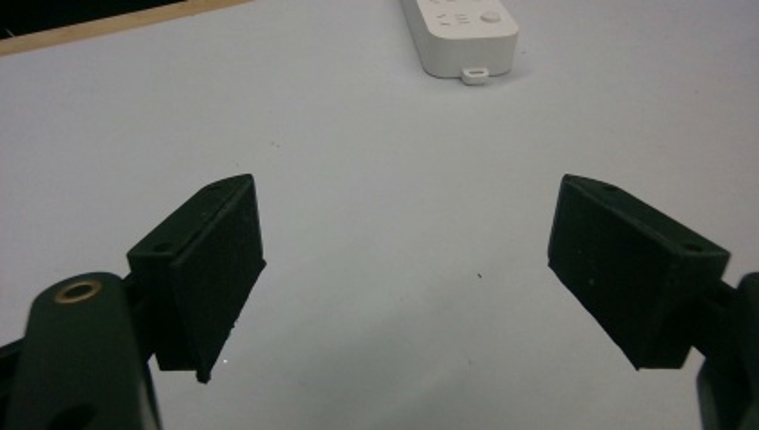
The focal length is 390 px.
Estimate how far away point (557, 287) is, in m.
0.178
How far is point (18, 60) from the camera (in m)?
0.334
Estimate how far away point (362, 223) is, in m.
0.207
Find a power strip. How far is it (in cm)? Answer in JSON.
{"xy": [464, 31], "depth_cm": 28.1}
